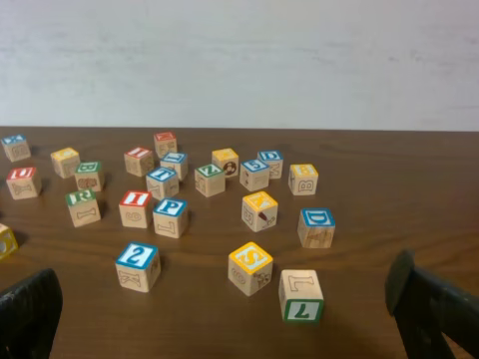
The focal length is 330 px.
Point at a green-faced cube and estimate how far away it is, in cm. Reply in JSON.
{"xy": [299, 288], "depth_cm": 25.9}
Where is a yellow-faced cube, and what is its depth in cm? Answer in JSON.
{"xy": [248, 259], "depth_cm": 28.2}
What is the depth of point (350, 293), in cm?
28.8
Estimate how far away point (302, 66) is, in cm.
55.2
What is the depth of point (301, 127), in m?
0.610
